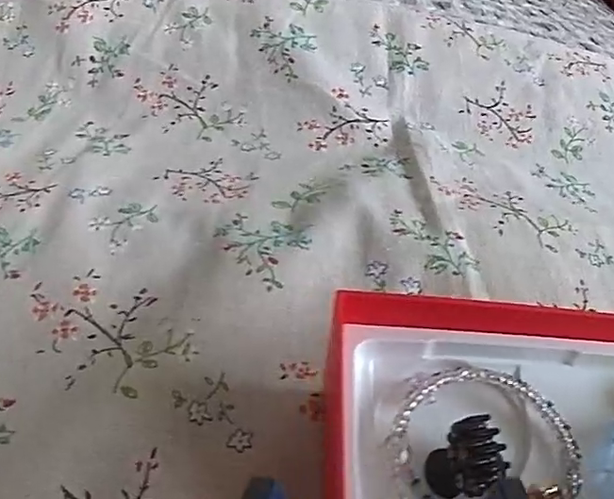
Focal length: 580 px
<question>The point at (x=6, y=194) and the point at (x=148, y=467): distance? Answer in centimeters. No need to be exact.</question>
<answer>18 centimeters.</answer>
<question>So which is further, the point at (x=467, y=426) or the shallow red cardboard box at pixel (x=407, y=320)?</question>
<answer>The shallow red cardboard box at pixel (x=407, y=320).</answer>
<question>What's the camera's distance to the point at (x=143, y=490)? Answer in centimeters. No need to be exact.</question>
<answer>18 centimeters.</answer>
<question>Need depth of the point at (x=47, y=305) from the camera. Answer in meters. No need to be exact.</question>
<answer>0.23 meters.</answer>
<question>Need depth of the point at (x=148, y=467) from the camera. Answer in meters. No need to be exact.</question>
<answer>0.18 meters.</answer>
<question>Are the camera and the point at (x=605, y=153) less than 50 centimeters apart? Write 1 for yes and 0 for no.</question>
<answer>1</answer>
